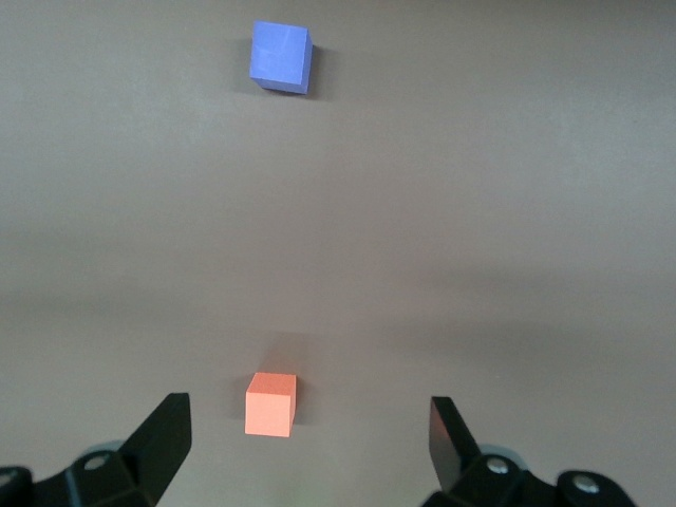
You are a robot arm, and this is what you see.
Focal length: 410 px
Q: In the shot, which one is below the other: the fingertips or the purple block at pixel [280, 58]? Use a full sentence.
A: The fingertips appear below the purple block at pixel [280, 58] in the shot.
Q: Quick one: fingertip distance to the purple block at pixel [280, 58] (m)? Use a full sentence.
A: The purple block at pixel [280, 58] is located 0.406 m from the end effector's fingertips.
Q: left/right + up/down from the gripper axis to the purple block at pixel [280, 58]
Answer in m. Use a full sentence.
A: The alignment correction needed for the purple block at pixel [280, 58] in gripper coordinates is 0.053 m left and 0.243 m up.
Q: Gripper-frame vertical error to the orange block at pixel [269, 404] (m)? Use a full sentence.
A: In gripper coordinates, the vertical correction needed to align with the orange block at pixel [269, 404] is 0.182 m down.
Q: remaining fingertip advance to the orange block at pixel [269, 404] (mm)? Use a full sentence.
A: Projected onto the approach axis, the distance from the fingertips to the orange block at pixel [269, 404] comes to 363 mm.
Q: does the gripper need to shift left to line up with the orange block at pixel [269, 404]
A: Yes
